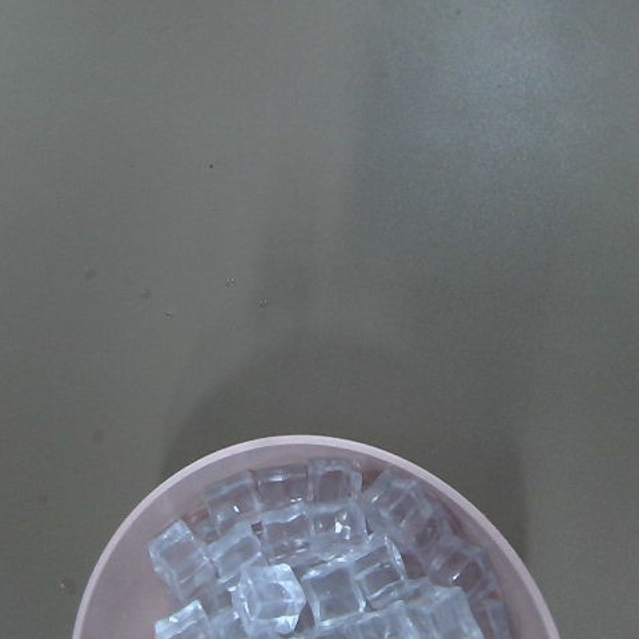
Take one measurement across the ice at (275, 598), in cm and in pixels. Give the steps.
True size: about 3.2 cm
Endpoints: (233, 602), (303, 597)
Apparent size = sqrt((303 - 233)^2 + (602 - 597)^2) = 70 px
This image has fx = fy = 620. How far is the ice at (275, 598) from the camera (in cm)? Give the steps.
Distance from the camera = focal length * true size / apparent size = 620 * 3.2 / 70 = 28.3 cm
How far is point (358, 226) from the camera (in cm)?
36.1
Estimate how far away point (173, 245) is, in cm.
38.3
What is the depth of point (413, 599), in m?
0.272
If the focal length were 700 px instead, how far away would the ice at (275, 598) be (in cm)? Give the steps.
Distance from the camera = focal length * true size / apparent size = 700 * 3.2 / 70 = 32.0 cm
